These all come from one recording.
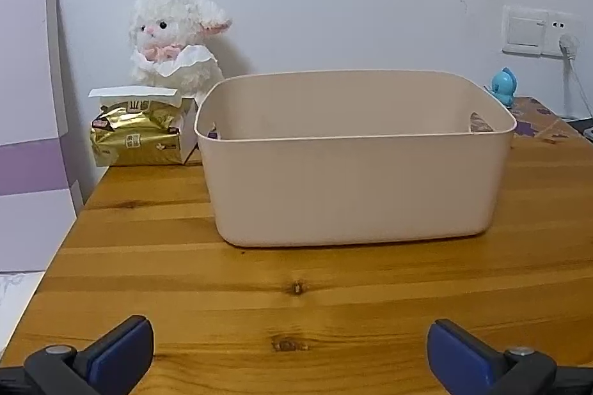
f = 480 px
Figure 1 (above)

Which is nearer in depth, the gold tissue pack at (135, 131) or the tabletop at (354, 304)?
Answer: tabletop
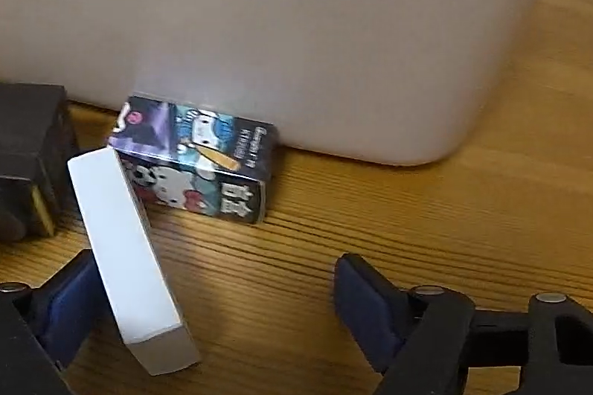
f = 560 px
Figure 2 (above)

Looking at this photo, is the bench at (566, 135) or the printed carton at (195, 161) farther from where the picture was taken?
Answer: bench
